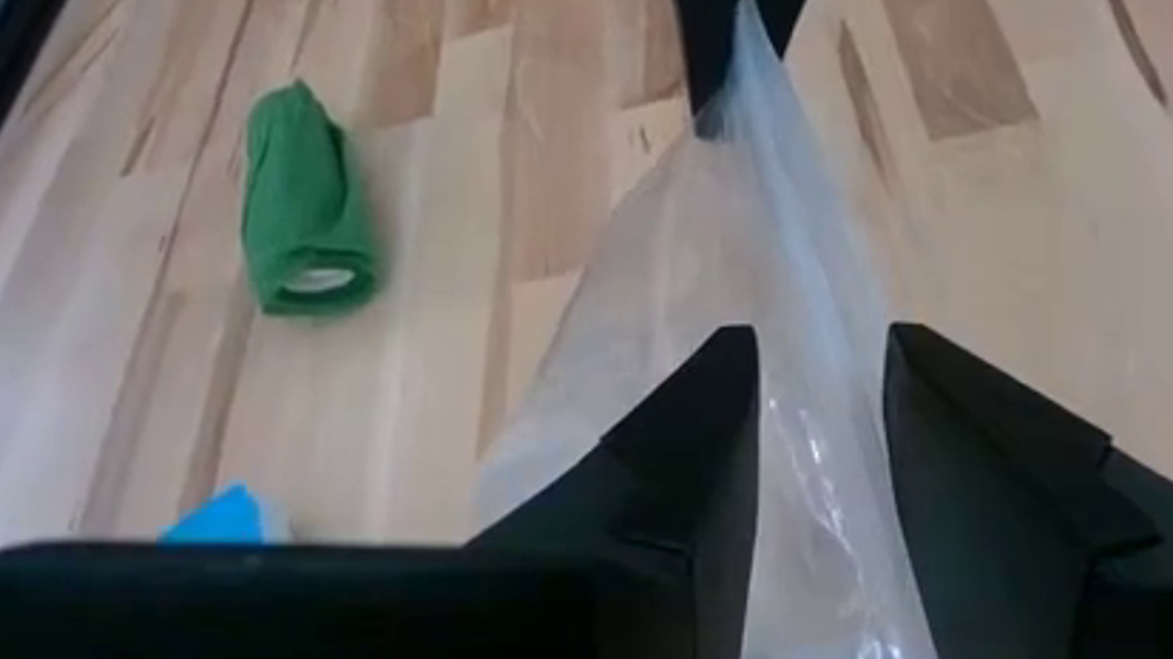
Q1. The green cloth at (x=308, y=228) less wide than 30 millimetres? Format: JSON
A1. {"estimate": false}

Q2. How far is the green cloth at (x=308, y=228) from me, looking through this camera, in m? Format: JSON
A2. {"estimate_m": 0.369}

